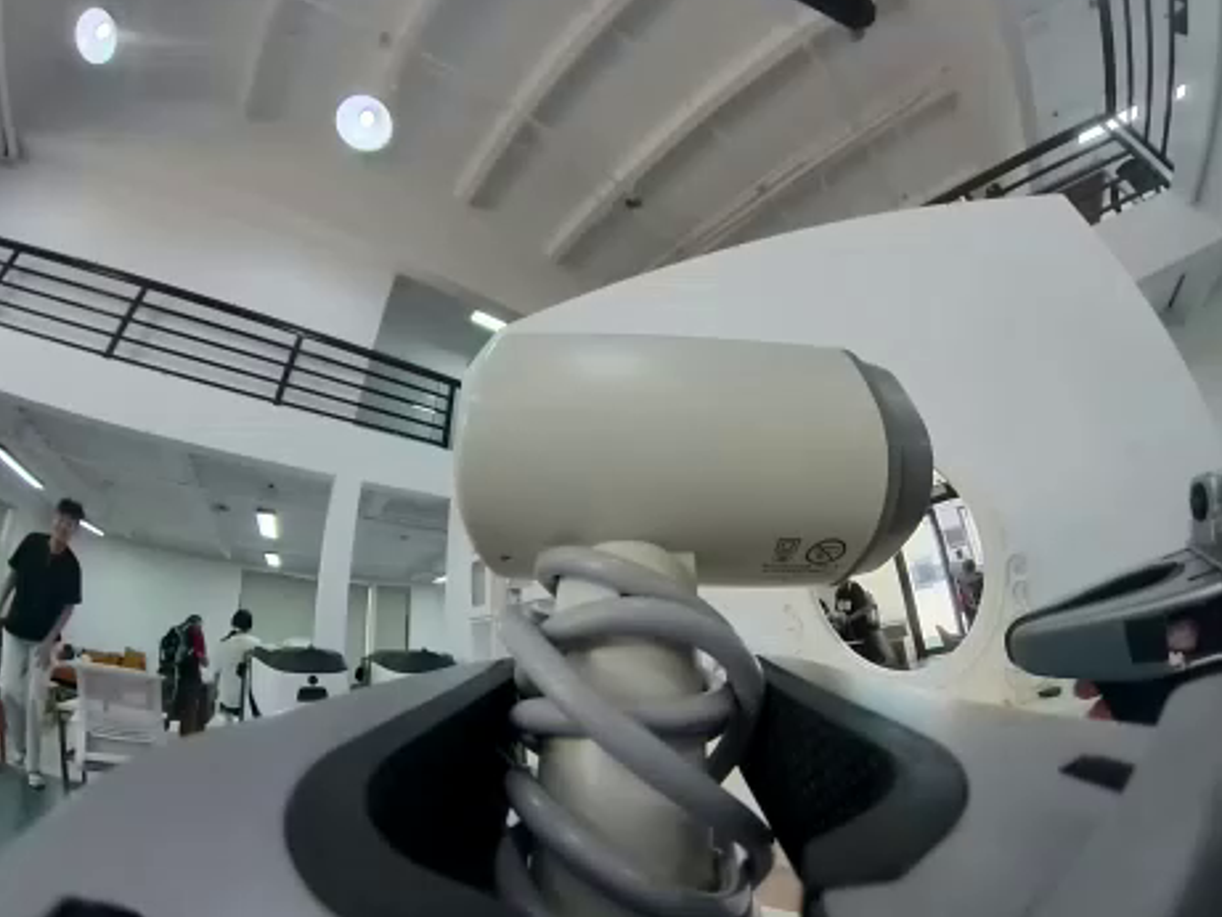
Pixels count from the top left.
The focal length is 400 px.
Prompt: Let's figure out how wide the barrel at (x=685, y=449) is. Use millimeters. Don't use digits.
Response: Fifty-two millimetres

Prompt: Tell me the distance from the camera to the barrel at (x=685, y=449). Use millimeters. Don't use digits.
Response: Seventy-eight millimetres

